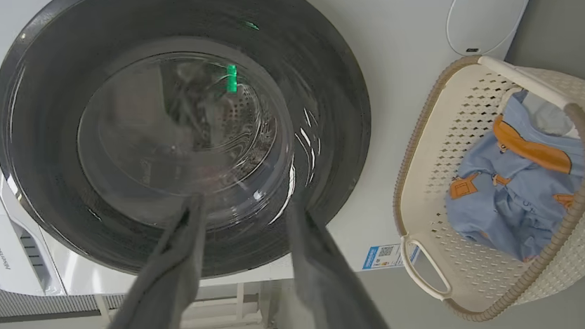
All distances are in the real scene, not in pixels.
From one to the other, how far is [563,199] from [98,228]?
560mm

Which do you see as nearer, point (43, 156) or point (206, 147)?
point (43, 156)

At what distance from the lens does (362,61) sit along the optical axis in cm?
43.9

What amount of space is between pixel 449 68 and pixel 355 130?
131mm

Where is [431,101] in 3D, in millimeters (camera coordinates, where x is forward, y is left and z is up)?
(479, -179, 83)

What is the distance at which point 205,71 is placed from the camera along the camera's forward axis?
418mm

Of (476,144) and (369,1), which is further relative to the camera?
(476,144)

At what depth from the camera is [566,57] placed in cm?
43.2

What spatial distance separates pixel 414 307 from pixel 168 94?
67.5 centimetres

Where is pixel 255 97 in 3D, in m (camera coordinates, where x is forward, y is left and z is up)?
(0.455, 0.050, 0.090)

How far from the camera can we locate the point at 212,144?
49.1 cm

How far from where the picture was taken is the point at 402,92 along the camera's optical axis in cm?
48.1

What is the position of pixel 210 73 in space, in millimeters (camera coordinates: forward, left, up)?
(421, 104, 116)

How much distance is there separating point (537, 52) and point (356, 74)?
24.3 centimetres

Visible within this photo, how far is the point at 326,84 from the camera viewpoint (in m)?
0.407

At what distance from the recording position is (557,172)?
39.2cm

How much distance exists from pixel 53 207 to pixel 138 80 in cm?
20.9

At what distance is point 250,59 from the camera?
1.262 feet

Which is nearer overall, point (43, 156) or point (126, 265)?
point (43, 156)

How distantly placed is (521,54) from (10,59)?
602 mm

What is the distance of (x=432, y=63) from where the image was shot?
46.6 centimetres
